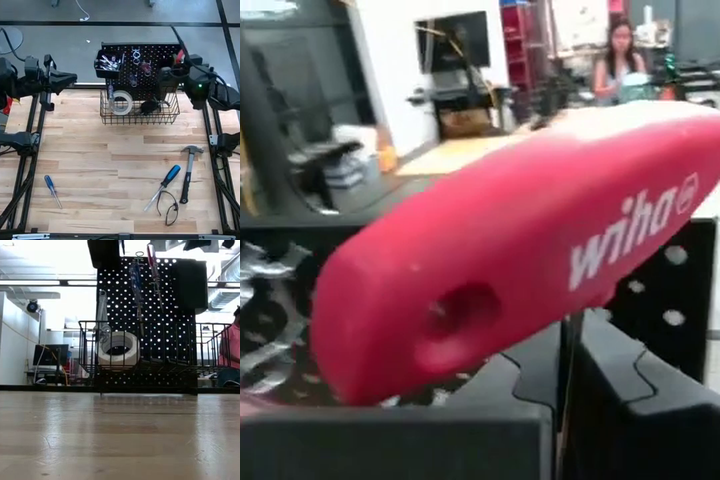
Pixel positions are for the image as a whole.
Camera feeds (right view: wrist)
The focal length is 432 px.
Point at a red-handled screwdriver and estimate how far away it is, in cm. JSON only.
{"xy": [523, 247], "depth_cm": 5.8}
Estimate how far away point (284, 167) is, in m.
1.739
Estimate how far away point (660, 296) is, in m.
0.154
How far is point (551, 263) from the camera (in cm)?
6.2
